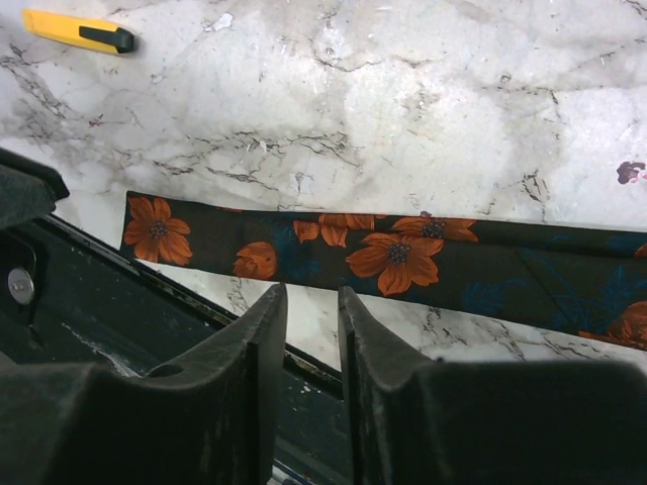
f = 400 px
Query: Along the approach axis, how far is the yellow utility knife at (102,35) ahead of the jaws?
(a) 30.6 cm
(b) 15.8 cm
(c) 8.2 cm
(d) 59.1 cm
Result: (b)
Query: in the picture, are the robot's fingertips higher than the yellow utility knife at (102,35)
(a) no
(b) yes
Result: (a)
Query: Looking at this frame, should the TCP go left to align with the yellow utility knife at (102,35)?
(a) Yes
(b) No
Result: (a)
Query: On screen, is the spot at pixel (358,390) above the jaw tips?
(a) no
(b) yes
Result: (a)
